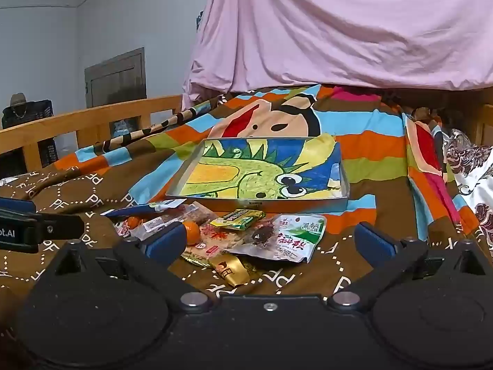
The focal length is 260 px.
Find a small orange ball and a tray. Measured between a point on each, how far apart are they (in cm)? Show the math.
Small orange ball: pixel (193, 231), depth ≈ 33.5 cm
Tray: pixel (282, 204), depth ≈ 45.9 cm
Difference in the image plane ≈ 12.7 cm
Depth difference = 45.9 - 33.5 = 12.4 cm
Straight-line distance = sqrt(difference in the image plane^2 + depth difference^2) = sqrt(12.7^2 + 12.4^2) = 17.7 cm
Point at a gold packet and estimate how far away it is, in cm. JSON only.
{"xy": [228, 265], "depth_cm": 28.7}
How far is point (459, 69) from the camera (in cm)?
55.8
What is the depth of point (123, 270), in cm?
7.0
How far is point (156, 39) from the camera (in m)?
1.451
